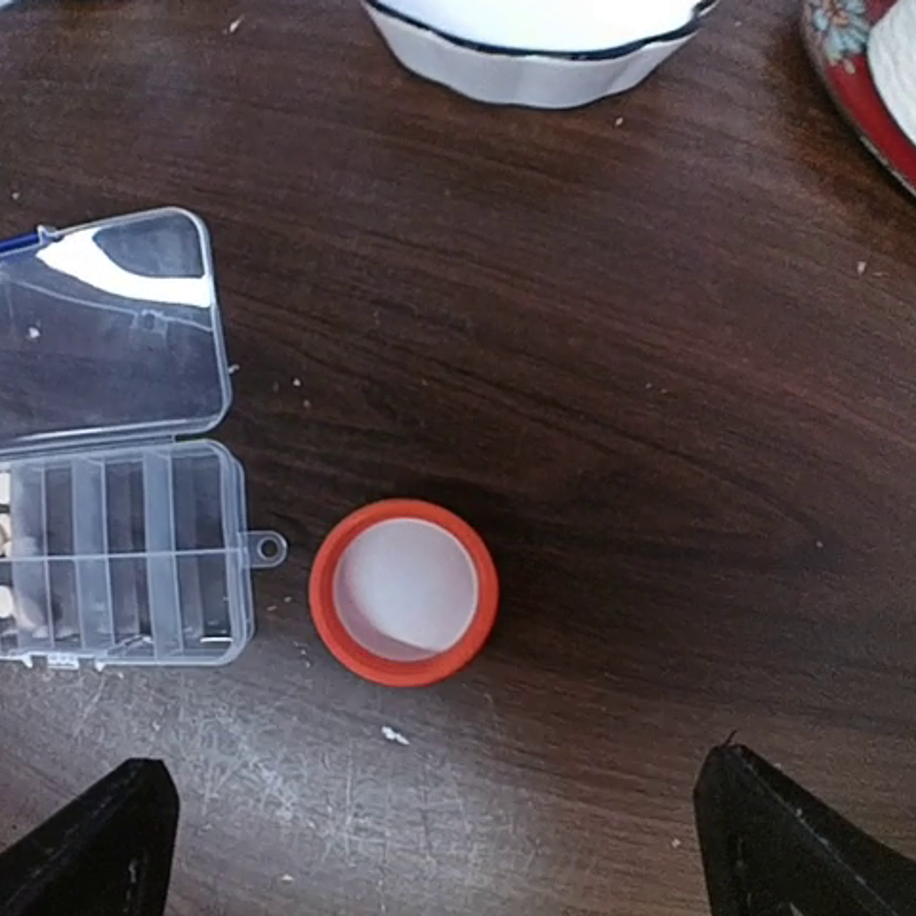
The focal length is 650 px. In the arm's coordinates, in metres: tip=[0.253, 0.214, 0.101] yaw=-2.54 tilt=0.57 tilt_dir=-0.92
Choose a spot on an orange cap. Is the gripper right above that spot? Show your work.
Orange cap: at (434, 666)
Going straight down, the gripper lands at: (444, 686)
Gap right in the picture ~ -0.002 m
Gap up in the picture ~ 0.009 m
Picture right, in the arm's axes = (cos(yaw), sin(yaw)) = (cos(-2.54), sin(-2.54)) = (-0.824, -0.566)
Picture up, in the arm's axes = (-sin(yaw), cos(yaw)) = (0.566, -0.824)
Move = gap right * picture right + gap up * picture up = -0.002 * (-0.824, -0.566) + 0.009 * (0.566, -0.824) = (0.007, -0.006) m
Goal = tip + move = (0.253, 0.214) + (0.007, -0.006) = (0.260, 0.208) m
Distance to move = sqrt(0.007**2 + (-0.006)**2) = 0.009 m
Lined up (within 0.02 m)? 0.009 < 0.02, so yes
